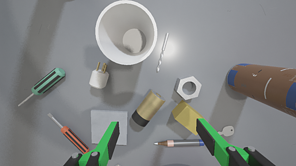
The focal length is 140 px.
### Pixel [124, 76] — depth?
About 26.5 cm from the camera.

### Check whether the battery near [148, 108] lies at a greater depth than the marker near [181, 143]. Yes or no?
No.

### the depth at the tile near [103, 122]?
The depth is 27.8 cm.

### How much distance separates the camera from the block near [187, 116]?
The camera is 24.6 cm from the block near [187, 116].

